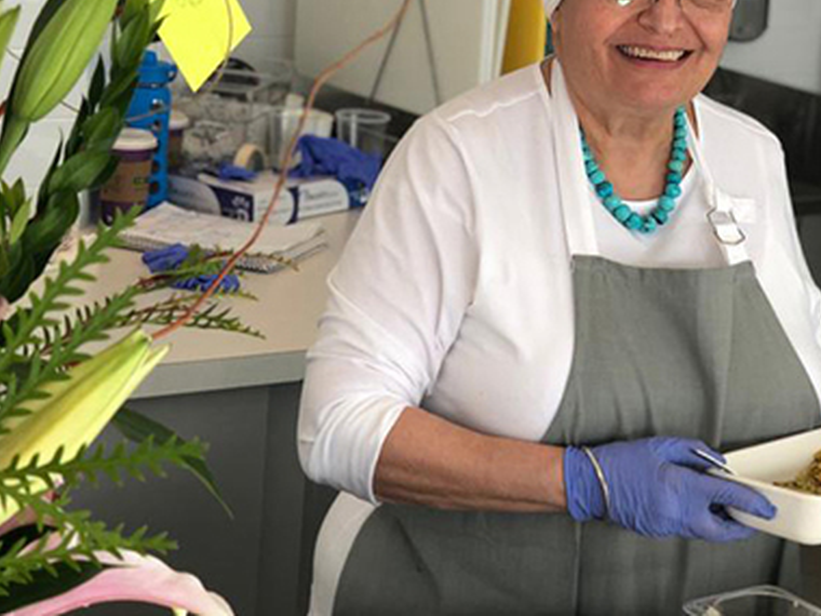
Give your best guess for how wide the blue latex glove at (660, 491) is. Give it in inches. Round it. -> Probably around 3 inches.
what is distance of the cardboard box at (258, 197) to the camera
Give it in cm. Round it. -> Close to 333 centimeters.
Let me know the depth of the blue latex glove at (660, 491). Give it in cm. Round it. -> 220 centimeters.
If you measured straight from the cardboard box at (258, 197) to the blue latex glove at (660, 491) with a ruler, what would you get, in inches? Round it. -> approx 48 inches
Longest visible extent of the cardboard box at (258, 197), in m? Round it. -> It measures roughly 0.23 meters.
